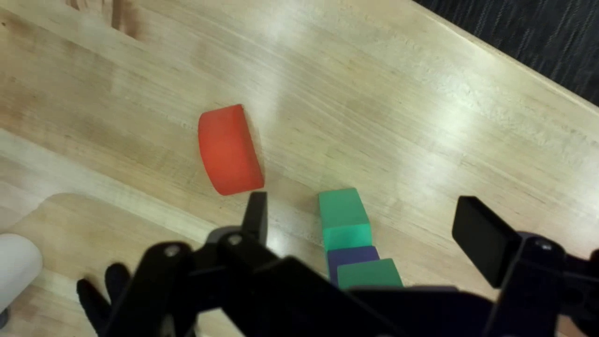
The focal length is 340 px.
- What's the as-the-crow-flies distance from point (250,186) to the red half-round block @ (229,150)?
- 1.6 in
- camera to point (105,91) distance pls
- 12.3 in
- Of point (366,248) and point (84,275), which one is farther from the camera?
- point (84,275)
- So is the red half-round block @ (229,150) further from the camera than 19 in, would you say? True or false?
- false
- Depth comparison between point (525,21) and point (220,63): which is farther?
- point (525,21)
